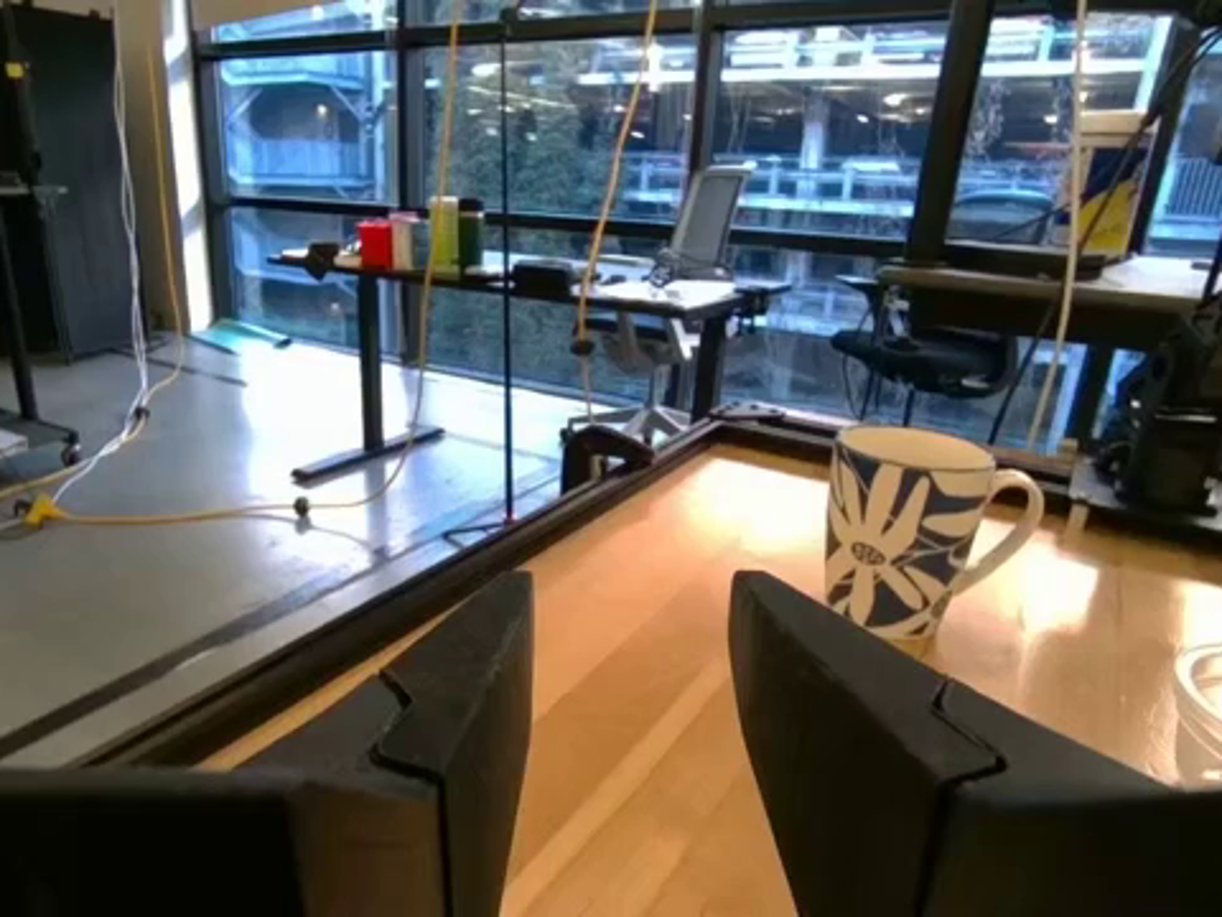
Operator: Compute the depth of the mug in camera coordinates. Tell me briefly.
Robot: Roughly 43.7 cm from the viewpoint.
Operator: What width must the gripper clear to close on the mug? Tell me briefly.
Robot: About 11.2 cm, judging by the image.
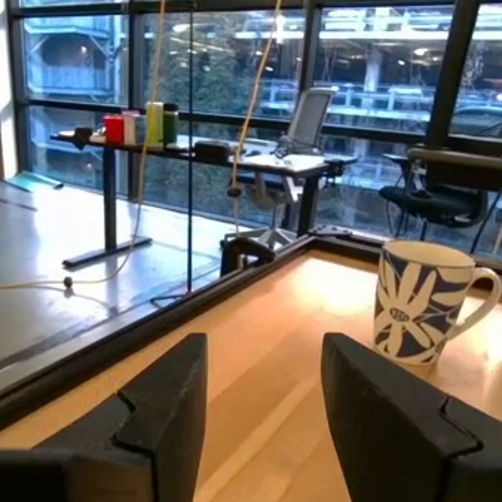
Operator: Compute the depth of the mug in camera coordinates. Tell me briefly.
Robot: Roughly 43.8 cm from the viewpoint.
